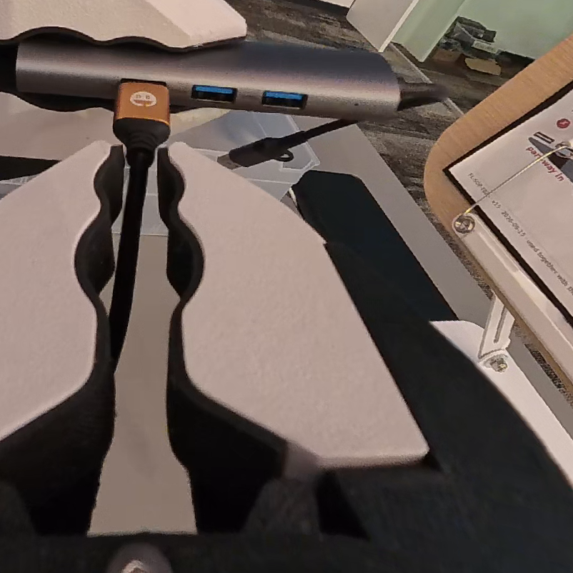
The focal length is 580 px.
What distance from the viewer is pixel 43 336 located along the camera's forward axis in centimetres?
7.6

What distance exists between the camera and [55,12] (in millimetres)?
134

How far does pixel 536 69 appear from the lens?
1.325ft

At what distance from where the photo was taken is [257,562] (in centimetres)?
5.8

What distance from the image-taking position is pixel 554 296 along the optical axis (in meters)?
0.365

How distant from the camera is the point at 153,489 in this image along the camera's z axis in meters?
0.330

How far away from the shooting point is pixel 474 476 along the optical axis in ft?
0.242

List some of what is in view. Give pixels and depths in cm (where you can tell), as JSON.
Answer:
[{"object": "hub", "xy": [204, 78], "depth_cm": 15.2}, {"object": "cable", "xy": [126, 237]}]
